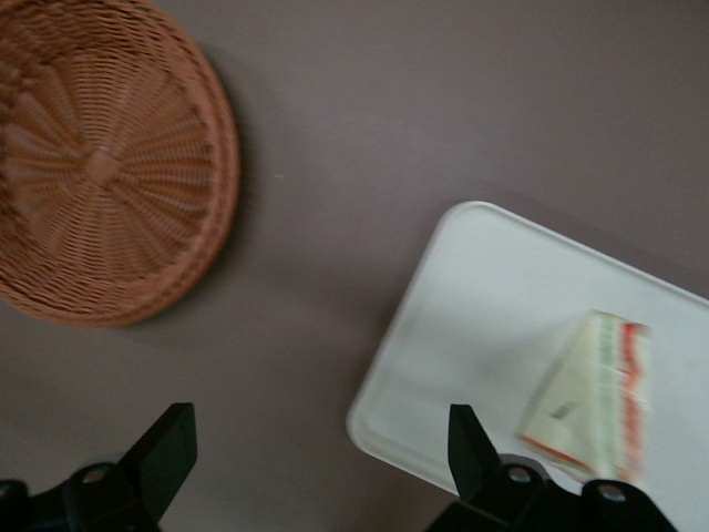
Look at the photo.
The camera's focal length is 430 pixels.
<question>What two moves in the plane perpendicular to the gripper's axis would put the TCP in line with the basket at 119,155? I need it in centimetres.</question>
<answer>Left: 21 cm; up: 12 cm.</answer>
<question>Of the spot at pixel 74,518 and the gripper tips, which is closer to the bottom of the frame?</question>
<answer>The spot at pixel 74,518.</answer>
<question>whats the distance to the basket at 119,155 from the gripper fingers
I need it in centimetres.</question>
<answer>36 cm.</answer>
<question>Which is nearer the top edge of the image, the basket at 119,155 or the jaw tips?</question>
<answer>The basket at 119,155.</answer>
